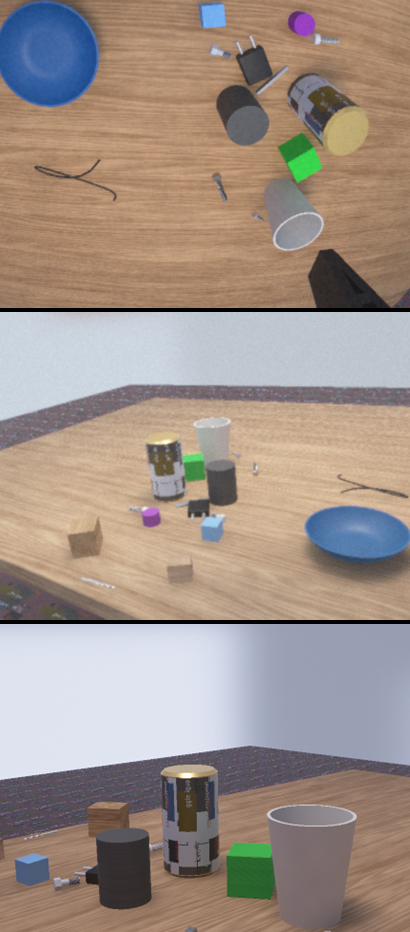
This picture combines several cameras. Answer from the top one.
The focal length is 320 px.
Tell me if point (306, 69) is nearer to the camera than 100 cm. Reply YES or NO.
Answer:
YES.
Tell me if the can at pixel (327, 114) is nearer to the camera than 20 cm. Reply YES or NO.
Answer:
NO.
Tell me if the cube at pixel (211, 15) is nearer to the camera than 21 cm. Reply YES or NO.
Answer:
NO.
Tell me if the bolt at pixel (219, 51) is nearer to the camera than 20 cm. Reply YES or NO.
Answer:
NO.
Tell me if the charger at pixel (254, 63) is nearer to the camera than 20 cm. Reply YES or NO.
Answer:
NO.
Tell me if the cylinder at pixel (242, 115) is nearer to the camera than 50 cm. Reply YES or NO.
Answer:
YES.
